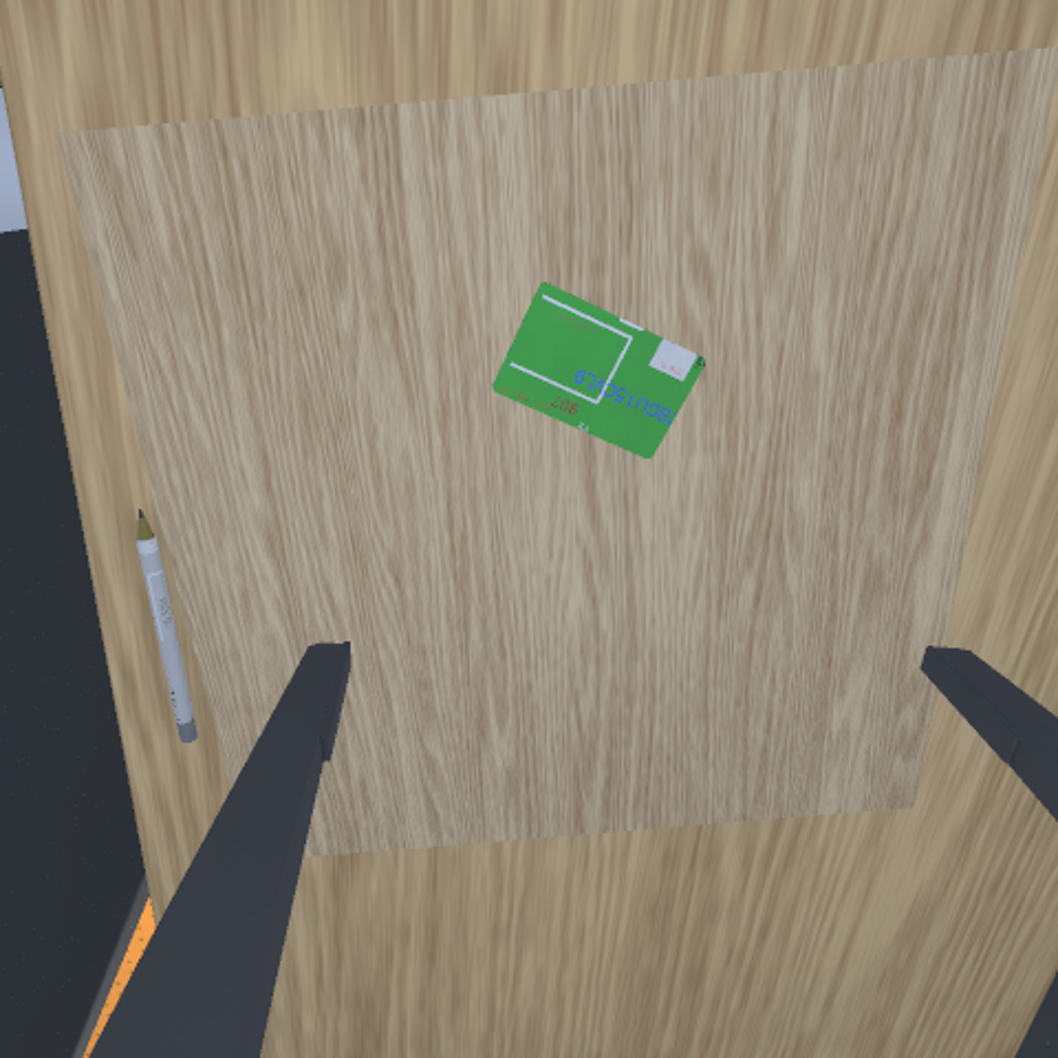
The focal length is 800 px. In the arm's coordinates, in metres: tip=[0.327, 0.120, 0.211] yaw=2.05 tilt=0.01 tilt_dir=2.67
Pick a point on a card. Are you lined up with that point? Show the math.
Card: at (596, 371)
Going straight down, the gripper lands at: (526, 362)
Error right in the picture ~ 0.032 m
Error up in the picture ~ -0.003 m
Picture right, in the arm's axes = (cos(yaw), sin(yaw)) = (cos(2.05), sin(2.05)) = (-0.461, 0.887)
Picture up, in the arm's axes = (-sin(yaw), cos(yaw)) = (-0.887, -0.461)
Move = error right * picture right + error up * picture up = 0.032 * (-0.461, 0.887) + (-0.003) * (-0.887, -0.461) = (-0.012, 0.030) m
Target = tip + move = (0.327, 0.120) + (-0.012, 0.030) = (0.315, 0.150) m
Length of the move = sqrt((-0.012)**2 + 0.030**2) = 0.032 m
Lined up (within 0.02 m)? 0.032 >= 0.02, so no
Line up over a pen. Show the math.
Pen: at (166, 629)
Going straight down, the gripper lands at: (526, 362)
Error right in the picture ~ -0.181 m
Error up in the picture ~ -0.138 m
Picture right, in the arm's axes = (cos(yaw), sin(yaw)) = (cos(2.05), sin(2.05)) = (-0.461, 0.887)
Picture up, in the arm's axes = (-sin(yaw), cos(yaw)) = (-0.887, -0.461)
Move = error right * picture right + error up * picture up = -0.181 * (-0.461, 0.887) + (-0.138) * (-0.887, -0.461) = (0.206, -0.097) m
Target = tip + move = (0.327, 0.120) + (0.206, -0.097) = (0.533, 0.023) m
Length of the move = sqrt(0.206**2 + (-0.097)**2) = 0.228 m
Lined up before the move (within 0.02 m)? 0.228 >= 0.02, so no
